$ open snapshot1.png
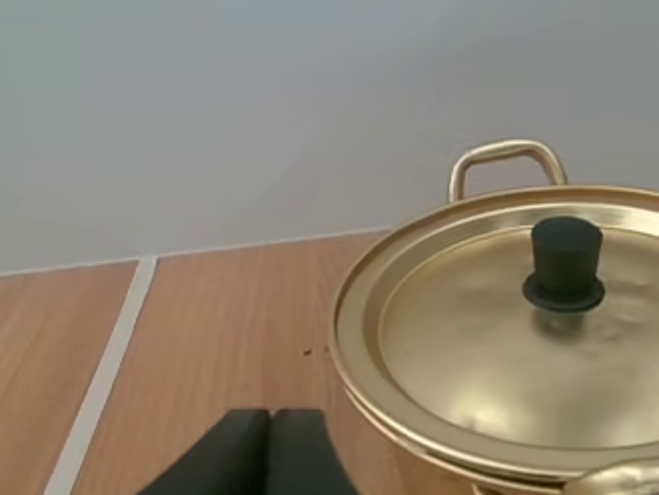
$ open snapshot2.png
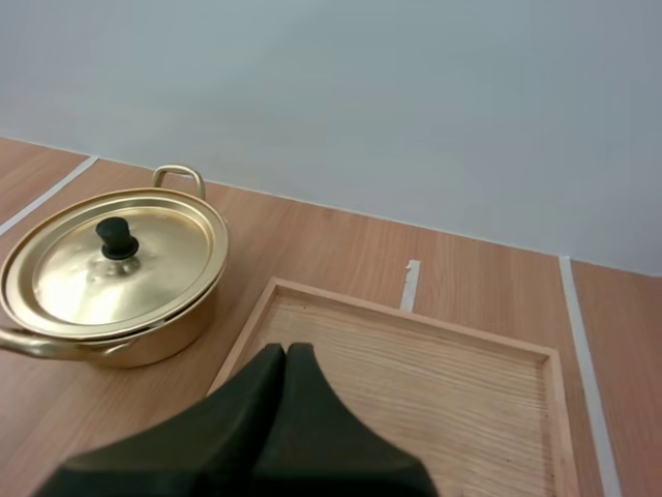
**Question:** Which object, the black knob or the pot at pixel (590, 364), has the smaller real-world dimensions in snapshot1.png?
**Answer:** the black knob

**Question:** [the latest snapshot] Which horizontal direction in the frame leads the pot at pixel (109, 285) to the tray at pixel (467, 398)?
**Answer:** right

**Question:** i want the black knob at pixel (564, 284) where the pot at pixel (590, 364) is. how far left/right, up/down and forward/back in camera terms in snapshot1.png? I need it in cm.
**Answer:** right: 0.3 cm, down: 2.4 cm, back: 2.0 cm

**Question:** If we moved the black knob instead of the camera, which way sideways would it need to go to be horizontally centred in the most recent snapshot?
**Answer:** right

